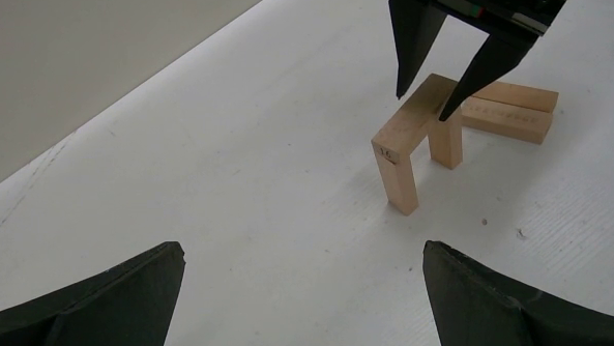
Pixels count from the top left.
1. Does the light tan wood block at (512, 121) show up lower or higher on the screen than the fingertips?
higher
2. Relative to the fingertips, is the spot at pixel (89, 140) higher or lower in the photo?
higher
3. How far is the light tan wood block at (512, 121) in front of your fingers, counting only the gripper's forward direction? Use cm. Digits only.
19.4
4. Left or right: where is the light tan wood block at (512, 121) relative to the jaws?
right
